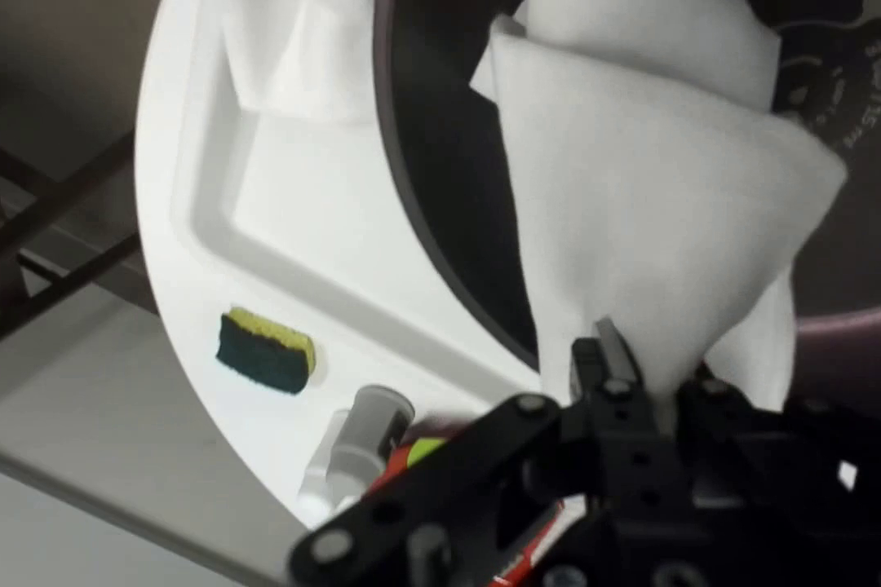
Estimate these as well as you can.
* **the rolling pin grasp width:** Not in the image.
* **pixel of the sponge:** <265, 351>
